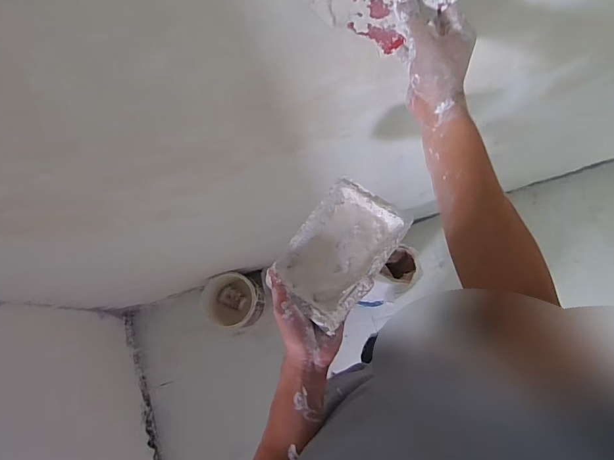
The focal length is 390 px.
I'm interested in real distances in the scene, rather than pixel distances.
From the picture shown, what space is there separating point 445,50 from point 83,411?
1191mm

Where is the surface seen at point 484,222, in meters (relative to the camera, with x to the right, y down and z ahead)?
(0.187, -0.008, 0.394)

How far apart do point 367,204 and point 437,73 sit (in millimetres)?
203

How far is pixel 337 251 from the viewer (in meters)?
0.539

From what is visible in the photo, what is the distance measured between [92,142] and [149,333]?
0.787 meters

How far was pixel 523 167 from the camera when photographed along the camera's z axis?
1.434 m

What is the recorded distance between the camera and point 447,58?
375 millimetres

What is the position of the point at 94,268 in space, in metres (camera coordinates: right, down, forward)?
(-0.559, 0.102, 1.083)

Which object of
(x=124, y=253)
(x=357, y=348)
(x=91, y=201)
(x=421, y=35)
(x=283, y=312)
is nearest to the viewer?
(x=421, y=35)

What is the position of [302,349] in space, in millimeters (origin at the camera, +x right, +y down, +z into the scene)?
(-4, 148, 480)

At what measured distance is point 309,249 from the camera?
54.8cm

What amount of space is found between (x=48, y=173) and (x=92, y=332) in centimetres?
56.2

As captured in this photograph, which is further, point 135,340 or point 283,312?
point 135,340

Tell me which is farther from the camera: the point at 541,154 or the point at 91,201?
the point at 541,154

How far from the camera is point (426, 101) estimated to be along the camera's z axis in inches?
15.41

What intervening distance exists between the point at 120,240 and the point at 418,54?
96.8 centimetres

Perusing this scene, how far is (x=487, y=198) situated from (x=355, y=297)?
0.653ft

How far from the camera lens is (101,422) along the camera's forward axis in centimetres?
113.4

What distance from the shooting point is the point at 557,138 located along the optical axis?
4.418 ft

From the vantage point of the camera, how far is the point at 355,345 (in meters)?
1.387

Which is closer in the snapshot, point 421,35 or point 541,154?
point 421,35

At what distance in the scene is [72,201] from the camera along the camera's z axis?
95.9cm

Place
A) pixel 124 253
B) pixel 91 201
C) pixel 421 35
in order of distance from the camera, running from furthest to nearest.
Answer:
pixel 124 253, pixel 91 201, pixel 421 35
